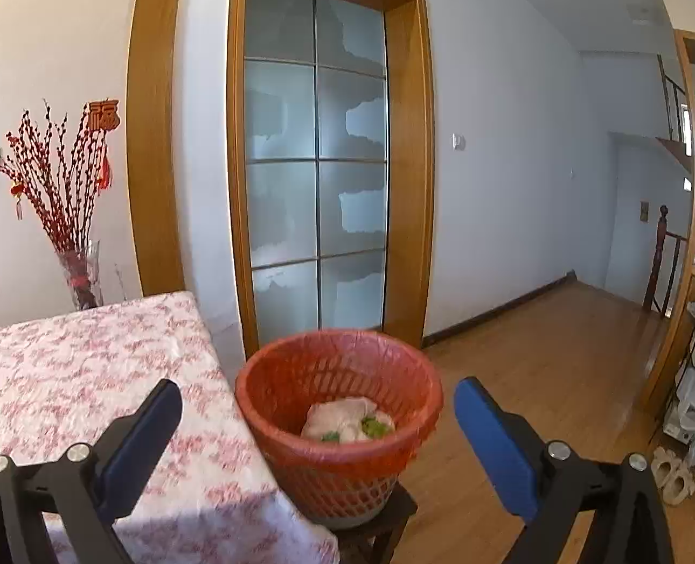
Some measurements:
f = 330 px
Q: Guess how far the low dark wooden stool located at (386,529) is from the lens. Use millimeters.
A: 476 mm
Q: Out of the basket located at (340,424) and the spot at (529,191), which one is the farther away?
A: the spot at (529,191)
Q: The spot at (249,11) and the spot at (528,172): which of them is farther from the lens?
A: the spot at (528,172)
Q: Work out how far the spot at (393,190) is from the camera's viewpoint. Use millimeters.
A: 1801 mm
